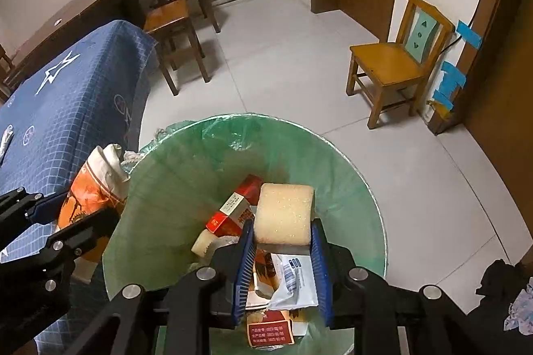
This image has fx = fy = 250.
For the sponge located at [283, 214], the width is 2.6 cm.
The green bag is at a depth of 25.2 cm.
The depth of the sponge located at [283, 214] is 11.4 cm.
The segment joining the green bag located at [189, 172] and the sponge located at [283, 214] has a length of 17.1 cm.
